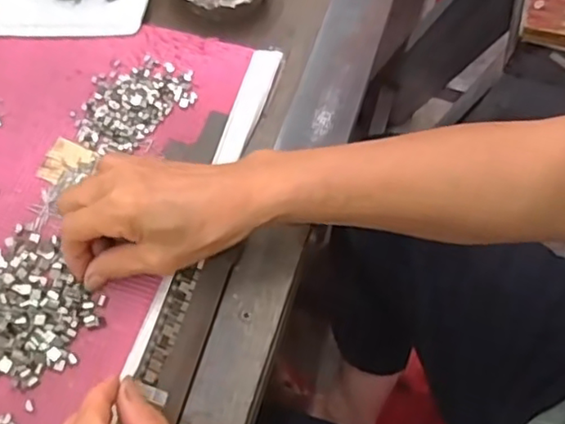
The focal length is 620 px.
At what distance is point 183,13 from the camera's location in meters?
0.50

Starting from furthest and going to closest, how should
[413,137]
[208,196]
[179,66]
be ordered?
[179,66] > [413,137] > [208,196]

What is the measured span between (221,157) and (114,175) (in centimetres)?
10.9

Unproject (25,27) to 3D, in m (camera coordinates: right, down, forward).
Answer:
(-0.214, -0.153, 0.486)

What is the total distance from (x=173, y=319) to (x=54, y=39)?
259 millimetres

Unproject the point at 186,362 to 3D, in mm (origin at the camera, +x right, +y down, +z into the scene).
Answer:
(-59, 90, 382)

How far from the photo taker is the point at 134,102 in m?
0.45

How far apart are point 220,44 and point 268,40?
0.146 ft

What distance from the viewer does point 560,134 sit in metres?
0.38

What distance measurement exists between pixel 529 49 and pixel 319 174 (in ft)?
1.05

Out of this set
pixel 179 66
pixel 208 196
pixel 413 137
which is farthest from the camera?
pixel 179 66

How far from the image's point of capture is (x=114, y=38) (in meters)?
0.48

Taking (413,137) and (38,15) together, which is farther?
(38,15)

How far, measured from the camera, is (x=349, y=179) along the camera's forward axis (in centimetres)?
37.0

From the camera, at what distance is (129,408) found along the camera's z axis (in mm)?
326

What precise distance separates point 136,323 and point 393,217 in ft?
0.57

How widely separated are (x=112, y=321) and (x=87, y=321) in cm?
1.5

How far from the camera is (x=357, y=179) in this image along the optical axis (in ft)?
1.22

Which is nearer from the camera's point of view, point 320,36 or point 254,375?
point 254,375

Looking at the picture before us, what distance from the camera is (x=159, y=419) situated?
331 mm

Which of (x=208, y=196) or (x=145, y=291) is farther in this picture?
(x=145, y=291)

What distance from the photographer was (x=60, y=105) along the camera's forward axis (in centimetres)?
45.7

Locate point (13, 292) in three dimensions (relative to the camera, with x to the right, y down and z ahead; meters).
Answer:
(-0.173, 0.052, 0.386)
